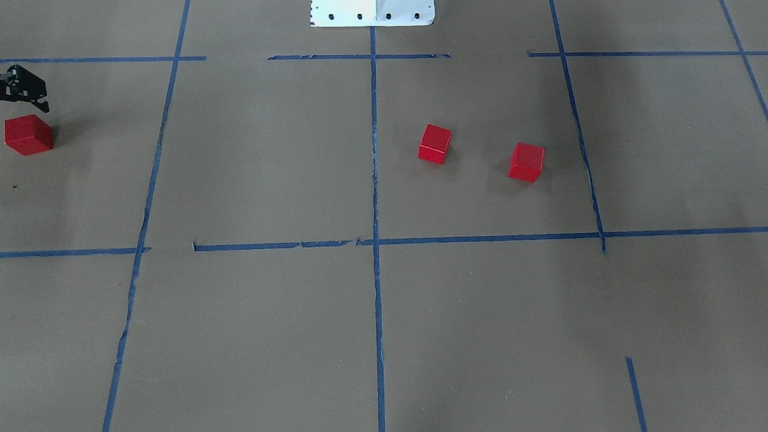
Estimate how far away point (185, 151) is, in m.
0.887
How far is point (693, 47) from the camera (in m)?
1.053
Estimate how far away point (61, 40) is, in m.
0.979
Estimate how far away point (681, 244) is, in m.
0.855
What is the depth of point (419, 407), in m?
0.730
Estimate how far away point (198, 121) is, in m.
0.919
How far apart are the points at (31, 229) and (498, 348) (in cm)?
80.9
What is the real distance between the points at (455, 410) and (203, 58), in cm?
80.5
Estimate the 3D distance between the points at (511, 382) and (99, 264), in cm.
70.1
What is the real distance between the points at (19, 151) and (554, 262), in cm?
96.5
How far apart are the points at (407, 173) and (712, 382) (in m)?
0.602
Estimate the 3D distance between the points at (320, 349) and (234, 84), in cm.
54.3
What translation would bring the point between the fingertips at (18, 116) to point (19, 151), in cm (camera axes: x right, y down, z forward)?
-2.9, 5.7, 3.7
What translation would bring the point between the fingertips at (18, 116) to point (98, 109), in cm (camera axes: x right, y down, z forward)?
6.8, -2.8, 10.4
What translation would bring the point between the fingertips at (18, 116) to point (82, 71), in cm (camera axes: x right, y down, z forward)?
1.5, -10.8, 13.8
